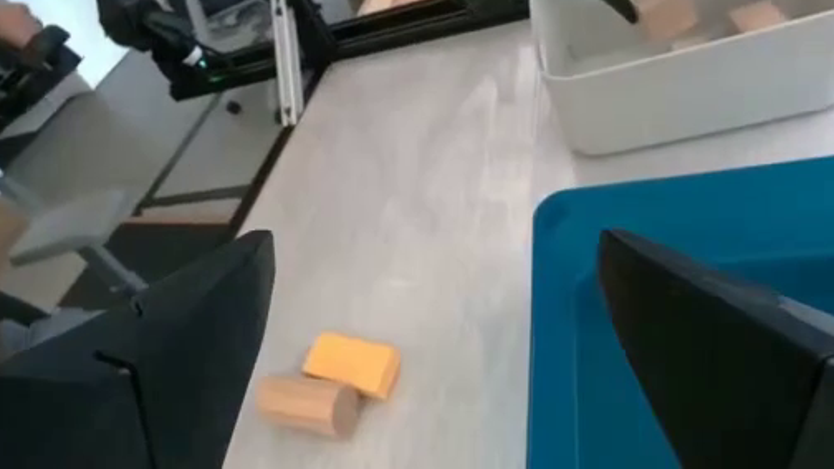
Is the blue bin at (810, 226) still farther away than 110 mm along the line the tool tip is pointing? (Y/N) Y
How does the arm need to move the fingertips, in the gripper frame, to reach the orange block at (346, 360)? You'd move 44 mm to the left, 183 mm down and 183 mm forward.
Is the blue bin left or right of the robot hand? Right, judging by the image.
